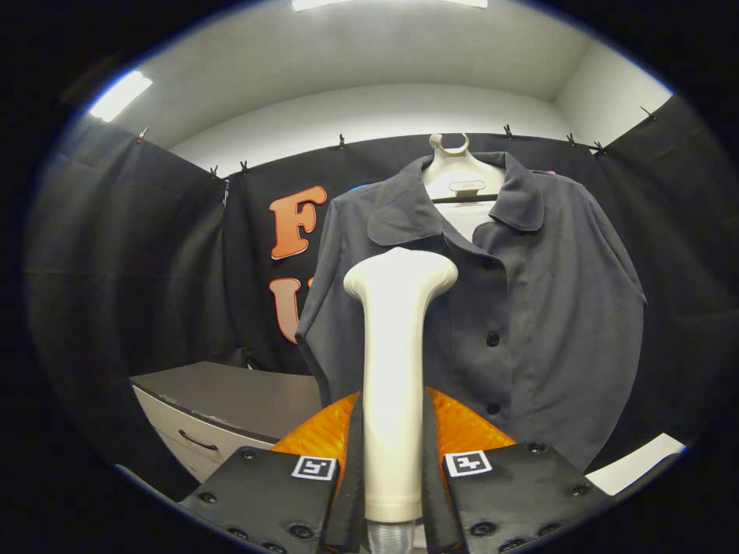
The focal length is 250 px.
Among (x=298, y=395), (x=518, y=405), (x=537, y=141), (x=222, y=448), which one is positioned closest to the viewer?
(x=518, y=405)

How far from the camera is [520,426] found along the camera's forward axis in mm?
205

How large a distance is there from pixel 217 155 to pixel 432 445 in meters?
1.954

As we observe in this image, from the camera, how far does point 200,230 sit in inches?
39.00

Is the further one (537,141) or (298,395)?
(537,141)

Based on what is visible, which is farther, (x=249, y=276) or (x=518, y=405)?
(x=249, y=276)

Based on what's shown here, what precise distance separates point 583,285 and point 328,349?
31.8cm

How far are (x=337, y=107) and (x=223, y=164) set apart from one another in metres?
0.819

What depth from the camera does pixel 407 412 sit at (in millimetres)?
100

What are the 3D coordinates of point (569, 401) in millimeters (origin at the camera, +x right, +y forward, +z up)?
(239, 197, -171)

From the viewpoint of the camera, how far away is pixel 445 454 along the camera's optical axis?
0.062m

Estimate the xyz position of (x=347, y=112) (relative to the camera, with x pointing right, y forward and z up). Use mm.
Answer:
(-160, 1198, 1121)

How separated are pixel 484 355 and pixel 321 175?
111.0cm

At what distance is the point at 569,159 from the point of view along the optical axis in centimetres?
80.2

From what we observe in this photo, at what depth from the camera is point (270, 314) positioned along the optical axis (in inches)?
41.58

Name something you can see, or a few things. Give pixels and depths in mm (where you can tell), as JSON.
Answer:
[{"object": "dark drawer handle", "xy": [206, 446]}, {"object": "dark grey short-sleeved button-up shirt", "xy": [540, 309], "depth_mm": 240}, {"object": "pale plastic hanger", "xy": [459, 173]}]

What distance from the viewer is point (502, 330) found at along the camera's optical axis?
24.3 cm

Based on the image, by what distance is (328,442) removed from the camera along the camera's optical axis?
79 millimetres
